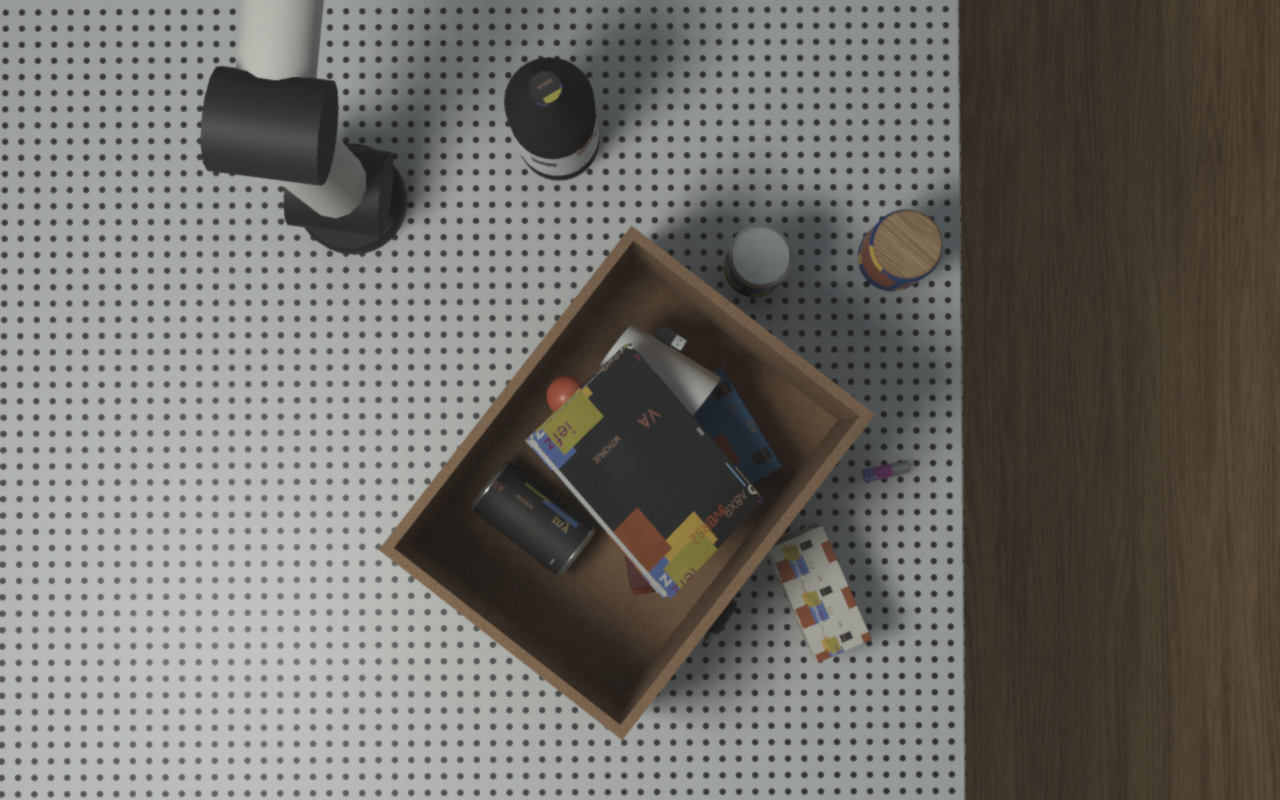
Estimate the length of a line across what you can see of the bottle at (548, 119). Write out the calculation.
Actual size ≈ 8.3 cm
Opposite edges: (511, 129), (595, 108)
Size in the image = sqrt((595 - 511)^2 + (129 - 108)^2) = 87 px
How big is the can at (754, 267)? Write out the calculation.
Actual size ≈ 7.9 cm
Opposite edges: (741, 294), (774, 228)
Size in the image = sqrt((774 - 741)^2 + (294 - 228)^2) = 74 px
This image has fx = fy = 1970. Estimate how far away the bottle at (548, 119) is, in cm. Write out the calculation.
Depth = focal length * actual size / size in the image = 1970 * 8.3 / 87 = 187.9 cm
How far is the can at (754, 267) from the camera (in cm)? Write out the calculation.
Depth = focal length * actual size / size in the image = 1970 * 7.9 / 74 = 210.3 cm
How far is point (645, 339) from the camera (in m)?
2.01
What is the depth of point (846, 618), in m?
2.05
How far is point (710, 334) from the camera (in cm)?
213.1
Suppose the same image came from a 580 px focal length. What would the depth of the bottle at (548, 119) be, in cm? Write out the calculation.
Depth = focal length * actual size / size in the image = 580 * 8.3 / 87 = 55.3 cm
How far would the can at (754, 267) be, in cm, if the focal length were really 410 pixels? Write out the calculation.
Depth = focal length * actual size / size in the image = 410 * 7.9 / 74 = 43.8 cm
